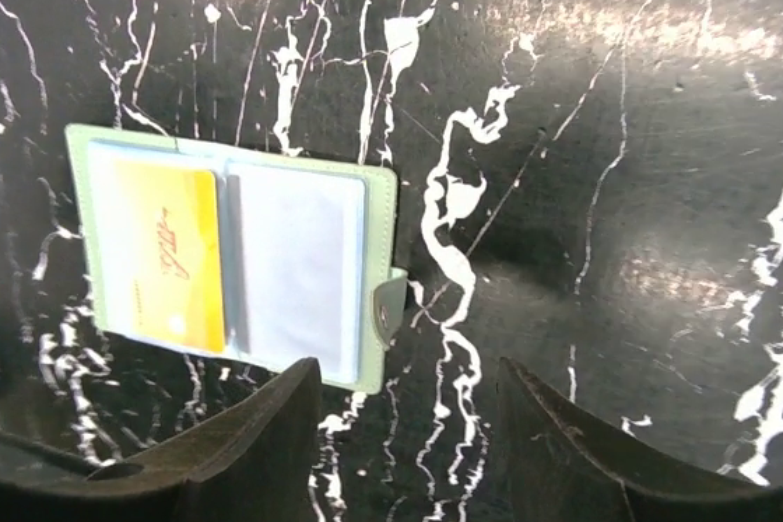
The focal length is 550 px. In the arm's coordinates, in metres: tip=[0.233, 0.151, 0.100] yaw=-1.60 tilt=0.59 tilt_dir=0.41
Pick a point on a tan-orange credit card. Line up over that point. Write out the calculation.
Tan-orange credit card: pixel (171, 200)
Where the gripper would land: (467, 282)
Gap right in the image ≈ -0.131 m
Gap up in the image ≈ 0.029 m
Image right, in the arm's axes = (cos(yaw), sin(yaw)) = (cos(-1.60), sin(-1.60)) = (-0.029, -1.000)
Image up, in the arm's axes = (-sin(yaw), cos(yaw)) = (1.000, -0.029)
Move = gap right × image right + gap up × image up = -0.131 × (-0.029, -1.000) + 0.029 × (1.000, -0.029) = (0.033, 0.130) m
New position = tip + move = (0.233, 0.151) + (0.033, 0.130) = (0.266, 0.281) m
Distance to move = √(0.033² + 0.130²) = 0.134 m
Already lined up (within 0.02 m)? 0.134 ≥ 0.02, so no
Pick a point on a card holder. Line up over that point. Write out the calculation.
Card holder: pixel (295, 240)
Where the gripper would land: (467, 282)
Gap right in the image ≈ -0.071 m
Gap up in the image ≈ 0.016 m
Image right, in the arm's axes = (cos(yaw), sin(yaw)) = (cos(-1.60), sin(-1.60)) = (-0.029, -1.000)
Image up, in the arm's axes = (-sin(yaw), cos(yaw)) = (1.000, -0.029)
Move = gap right × image right + gap up × image up = -0.071 × (-0.029, -1.000) + 0.016 × (1.000, -0.029) = (0.018, 0.071) m
New position = tip + move = (0.233, 0.151) + (0.018, 0.071) = (0.251, 0.222) m
Distance to move = √(0.018² + 0.071²) = 0.073 m
Already lined up (within 0.02 m)? 0.073 ≥ 0.02, so no
